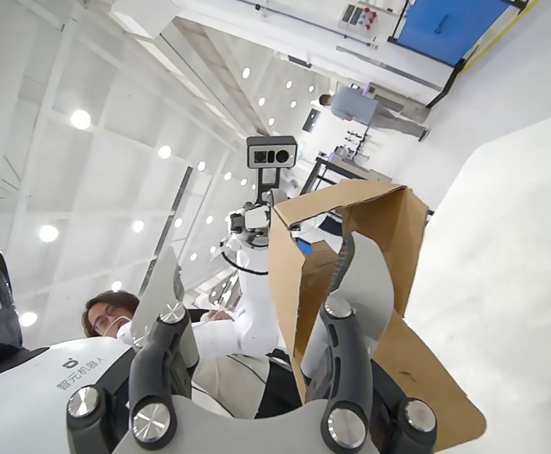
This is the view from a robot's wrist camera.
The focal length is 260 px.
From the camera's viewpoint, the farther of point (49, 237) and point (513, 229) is point (49, 237).
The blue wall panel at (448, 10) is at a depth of 9.8 feet.
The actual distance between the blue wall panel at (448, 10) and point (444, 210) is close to 12.0 feet.
